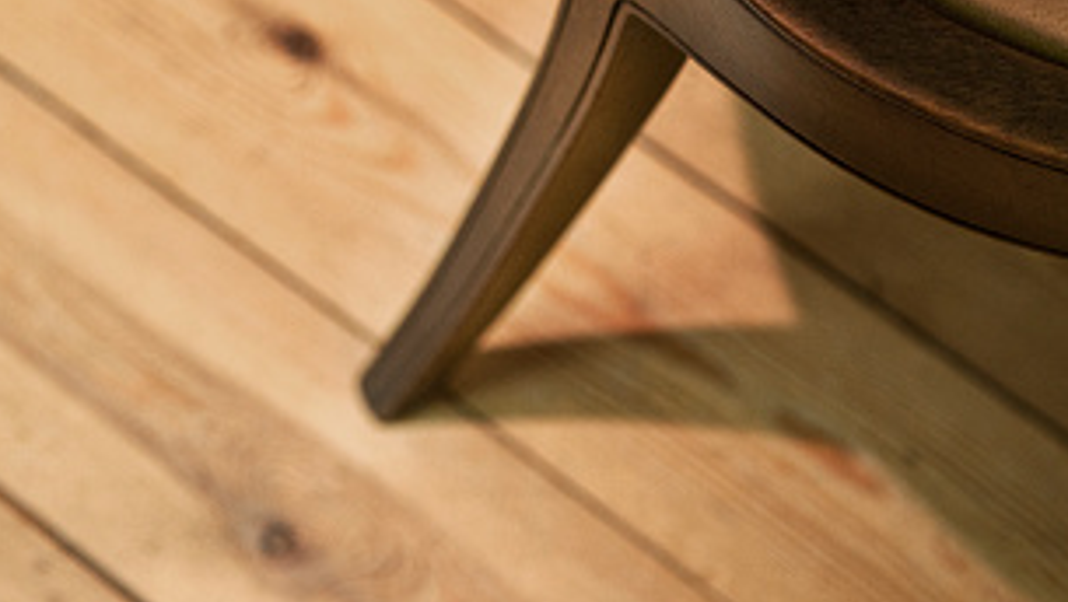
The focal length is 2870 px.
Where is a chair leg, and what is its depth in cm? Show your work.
Location: (534, 183)
Edge pixels: (386, 414), (639, 15)
Apparent span = √((639 - 386)² + (414 - 15)²) = 472 px
True span ≈ 25.1 cm
Depth = focal length · true span / apparent span = 2870 · 25.1 / 472 = 152.6 cm
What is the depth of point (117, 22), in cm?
189.0
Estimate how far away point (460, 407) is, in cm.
178.9
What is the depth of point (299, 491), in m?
1.764
